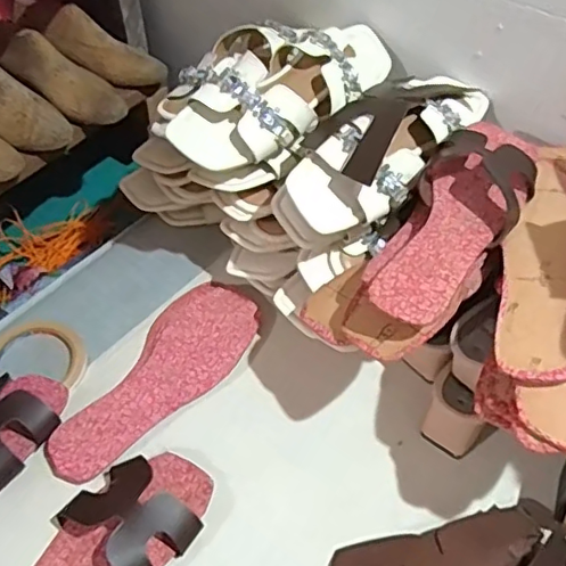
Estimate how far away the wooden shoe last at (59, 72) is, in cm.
80.5
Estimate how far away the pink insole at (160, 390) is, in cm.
61.5
